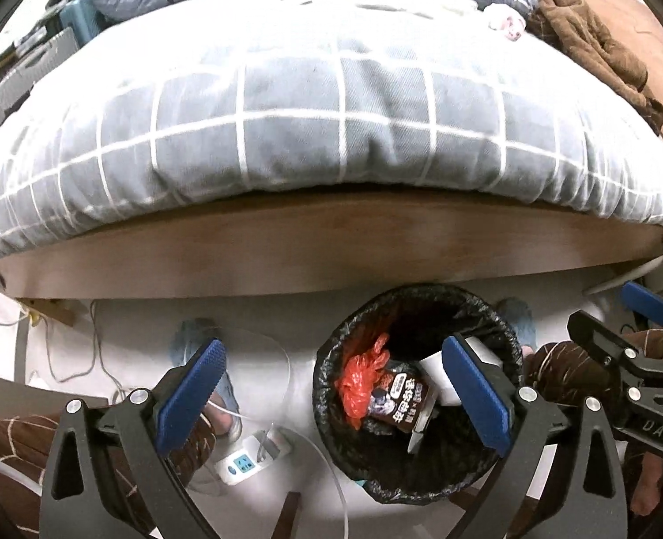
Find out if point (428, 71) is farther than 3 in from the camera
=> yes
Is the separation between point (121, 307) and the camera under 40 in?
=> yes
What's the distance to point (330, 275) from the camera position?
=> The depth is 11.5 in.
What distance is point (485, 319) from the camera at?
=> That's 12.7 in.
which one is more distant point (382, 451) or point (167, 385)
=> The more distant is point (382, 451).
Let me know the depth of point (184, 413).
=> 2.8 in.
